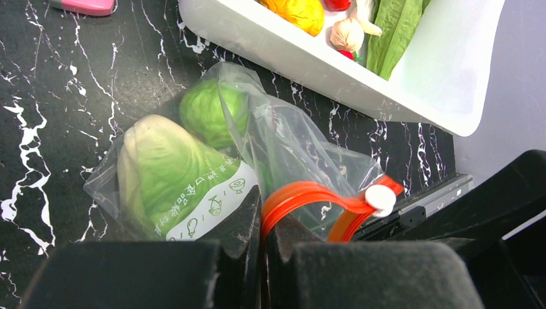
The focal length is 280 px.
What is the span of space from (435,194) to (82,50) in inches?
26.07

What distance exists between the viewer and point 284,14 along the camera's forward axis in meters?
0.33

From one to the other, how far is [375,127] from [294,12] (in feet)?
0.84

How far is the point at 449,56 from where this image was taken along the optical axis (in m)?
0.42

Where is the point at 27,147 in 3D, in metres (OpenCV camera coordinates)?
(-0.229, -0.009, 0.262)

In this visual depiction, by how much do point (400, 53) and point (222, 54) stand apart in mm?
275

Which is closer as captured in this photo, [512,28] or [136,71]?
[136,71]

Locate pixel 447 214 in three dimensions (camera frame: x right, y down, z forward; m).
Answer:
(0.096, 0.030, 0.147)

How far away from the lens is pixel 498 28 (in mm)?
531

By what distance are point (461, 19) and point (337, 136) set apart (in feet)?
0.84

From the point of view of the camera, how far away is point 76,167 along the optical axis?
282mm

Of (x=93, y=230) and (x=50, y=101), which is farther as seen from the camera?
(x=93, y=230)

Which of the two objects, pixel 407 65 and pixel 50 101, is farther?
pixel 407 65

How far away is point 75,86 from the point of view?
27.7cm

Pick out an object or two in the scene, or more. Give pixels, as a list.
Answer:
- bag [290, 149]

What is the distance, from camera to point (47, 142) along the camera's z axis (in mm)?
269

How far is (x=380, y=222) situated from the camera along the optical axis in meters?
0.52

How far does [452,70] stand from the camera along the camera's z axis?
1.349ft
